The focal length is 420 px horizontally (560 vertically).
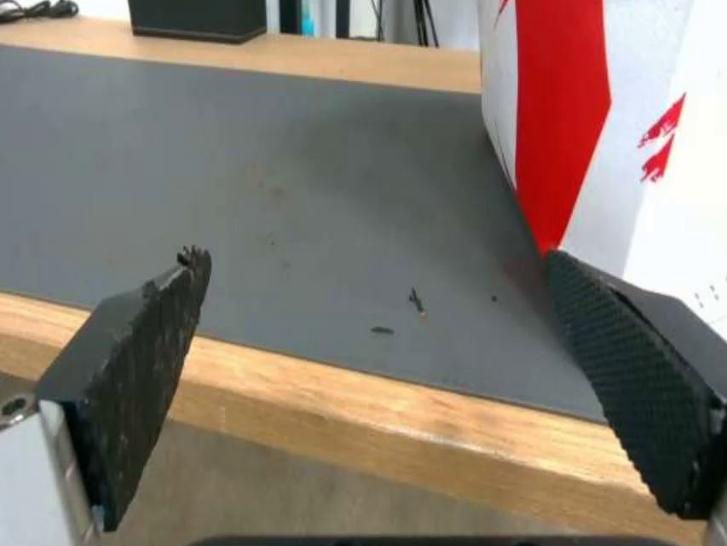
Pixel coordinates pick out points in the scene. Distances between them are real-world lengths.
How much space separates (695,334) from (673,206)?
95mm

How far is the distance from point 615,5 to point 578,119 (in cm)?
3.5

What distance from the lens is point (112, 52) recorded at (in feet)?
1.98

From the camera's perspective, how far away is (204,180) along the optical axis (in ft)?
1.04

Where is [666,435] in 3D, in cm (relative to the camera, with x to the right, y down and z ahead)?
(6.0, 2.4, 8.5)

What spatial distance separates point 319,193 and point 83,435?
245mm

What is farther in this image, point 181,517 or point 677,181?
point 181,517

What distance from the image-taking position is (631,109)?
0.16m

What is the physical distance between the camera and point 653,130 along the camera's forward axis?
157 millimetres

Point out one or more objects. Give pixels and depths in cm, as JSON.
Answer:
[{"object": "takeout bag", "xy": [620, 130], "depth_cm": 16.5}]

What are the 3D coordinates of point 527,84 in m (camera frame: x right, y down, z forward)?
(0.083, -0.071, 0.211)

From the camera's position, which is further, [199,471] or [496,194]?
[199,471]

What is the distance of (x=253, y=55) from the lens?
2.058 feet

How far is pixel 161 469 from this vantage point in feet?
3.37

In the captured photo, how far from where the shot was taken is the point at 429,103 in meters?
0.47

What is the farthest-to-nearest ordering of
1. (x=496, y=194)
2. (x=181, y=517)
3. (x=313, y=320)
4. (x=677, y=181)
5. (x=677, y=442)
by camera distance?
(x=181, y=517) → (x=496, y=194) → (x=313, y=320) → (x=677, y=181) → (x=677, y=442)

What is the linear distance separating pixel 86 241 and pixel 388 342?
7.77 inches

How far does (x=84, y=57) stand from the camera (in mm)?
566
